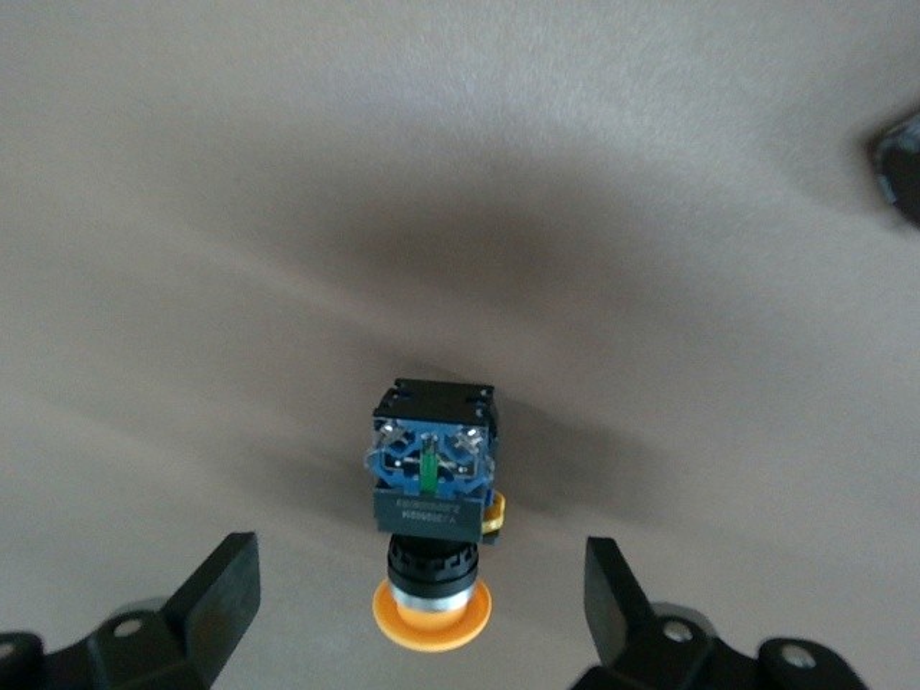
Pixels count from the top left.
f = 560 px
Q: how far are the fingertips from the yellow button at pixel (x=431, y=503)? I need it in centimeters.
1.5 centimeters.
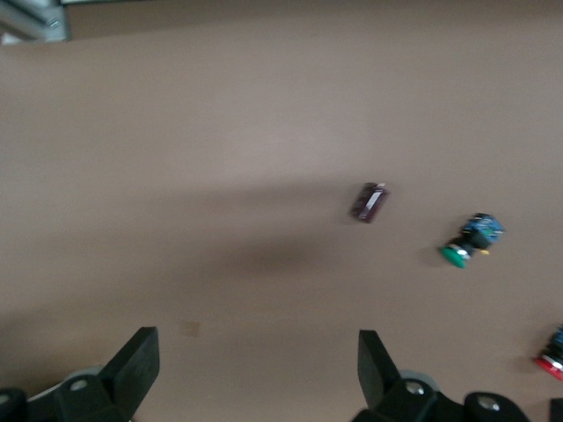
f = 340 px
Q: how far are the fingertips from the green-capped button at pixel (x=471, y=239)?
[1] 77.2 centimeters [2] 20.7 centimeters [3] 40.0 centimeters
[3] 40.0 centimeters
